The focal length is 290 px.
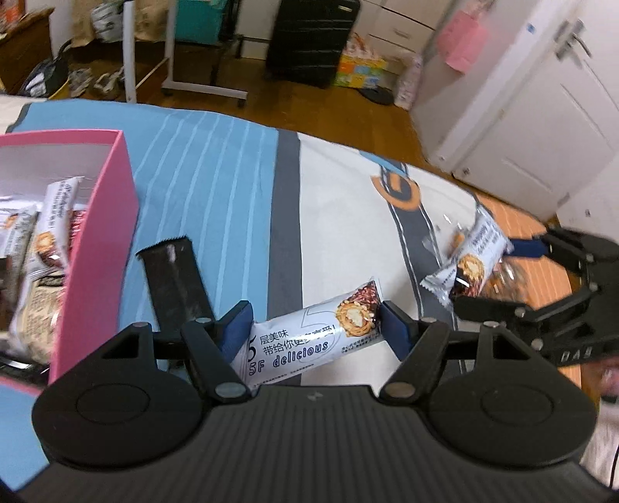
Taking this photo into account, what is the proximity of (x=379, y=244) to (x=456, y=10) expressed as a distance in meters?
1.551

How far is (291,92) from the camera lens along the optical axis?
4.139 ft

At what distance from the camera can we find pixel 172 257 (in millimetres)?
249

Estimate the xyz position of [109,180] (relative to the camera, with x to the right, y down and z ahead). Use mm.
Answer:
(-154, -44, 175)

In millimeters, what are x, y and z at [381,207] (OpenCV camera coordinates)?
(89, -42, 373)

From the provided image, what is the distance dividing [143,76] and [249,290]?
1.337 metres

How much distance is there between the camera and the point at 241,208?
1.016 feet

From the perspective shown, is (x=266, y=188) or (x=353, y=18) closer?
(x=266, y=188)

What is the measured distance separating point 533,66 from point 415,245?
3.575ft

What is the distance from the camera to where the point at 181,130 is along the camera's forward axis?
346 mm

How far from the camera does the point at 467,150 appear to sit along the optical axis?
1.171m

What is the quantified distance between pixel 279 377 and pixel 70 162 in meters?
0.263

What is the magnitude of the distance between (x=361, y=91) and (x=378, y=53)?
0.262 metres

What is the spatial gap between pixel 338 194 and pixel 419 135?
1.249 m

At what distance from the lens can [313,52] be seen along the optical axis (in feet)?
3.848

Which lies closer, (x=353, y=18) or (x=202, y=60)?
(x=353, y=18)

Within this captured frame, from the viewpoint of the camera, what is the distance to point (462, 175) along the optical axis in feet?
4.192

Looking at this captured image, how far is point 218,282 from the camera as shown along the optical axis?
0.259m

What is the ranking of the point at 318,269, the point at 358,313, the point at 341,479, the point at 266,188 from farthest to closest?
1. the point at 266,188
2. the point at 318,269
3. the point at 358,313
4. the point at 341,479

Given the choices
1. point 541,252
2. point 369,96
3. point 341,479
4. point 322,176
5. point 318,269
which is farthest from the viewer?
point 369,96

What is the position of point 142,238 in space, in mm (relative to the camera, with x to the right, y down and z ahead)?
(-174, -1, 257)

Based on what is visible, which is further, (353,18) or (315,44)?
(315,44)

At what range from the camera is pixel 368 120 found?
4.355 feet
